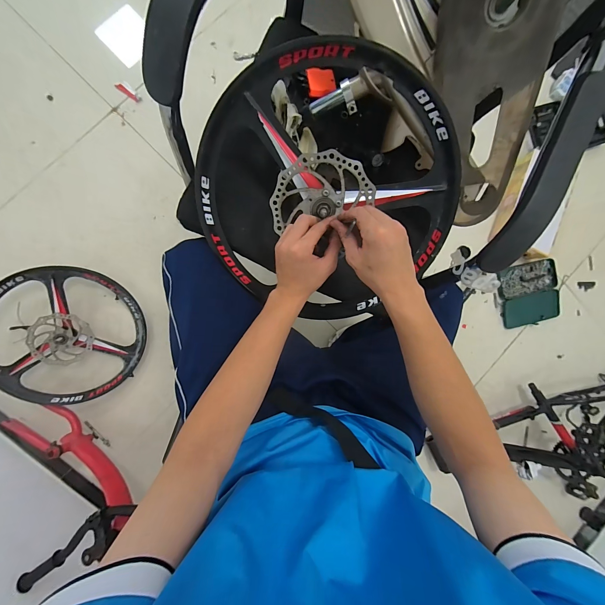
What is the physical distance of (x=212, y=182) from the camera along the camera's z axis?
1.461 ft

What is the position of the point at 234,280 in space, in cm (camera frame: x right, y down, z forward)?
(-12.3, -3.9, 49.1)

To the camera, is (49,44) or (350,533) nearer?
(350,533)

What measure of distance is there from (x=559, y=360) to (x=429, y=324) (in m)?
1.230

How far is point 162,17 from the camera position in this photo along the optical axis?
287 millimetres

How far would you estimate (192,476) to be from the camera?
26.7 centimetres

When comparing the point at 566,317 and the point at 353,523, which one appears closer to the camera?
the point at 353,523

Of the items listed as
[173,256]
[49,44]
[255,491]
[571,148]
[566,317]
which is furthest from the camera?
[566,317]

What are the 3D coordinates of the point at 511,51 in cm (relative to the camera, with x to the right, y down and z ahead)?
(27.4, -32.9, 35.5)

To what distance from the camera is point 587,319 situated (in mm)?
1132

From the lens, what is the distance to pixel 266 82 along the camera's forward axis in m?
0.380

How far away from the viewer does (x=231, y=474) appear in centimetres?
35.0

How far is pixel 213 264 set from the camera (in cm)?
47.6

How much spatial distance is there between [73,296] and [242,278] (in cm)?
71.2

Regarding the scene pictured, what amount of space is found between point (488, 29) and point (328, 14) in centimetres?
33.3

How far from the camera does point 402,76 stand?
0.364 m

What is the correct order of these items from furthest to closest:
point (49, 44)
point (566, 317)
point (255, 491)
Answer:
1. point (566, 317)
2. point (49, 44)
3. point (255, 491)

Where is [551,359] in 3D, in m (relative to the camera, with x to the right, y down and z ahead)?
(1.041, 0.239, 1.129)

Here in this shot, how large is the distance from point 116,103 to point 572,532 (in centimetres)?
236.1

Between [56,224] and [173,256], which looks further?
[56,224]

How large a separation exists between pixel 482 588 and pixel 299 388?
310 millimetres

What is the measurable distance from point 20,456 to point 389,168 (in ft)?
3.974

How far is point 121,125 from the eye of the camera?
2.902ft
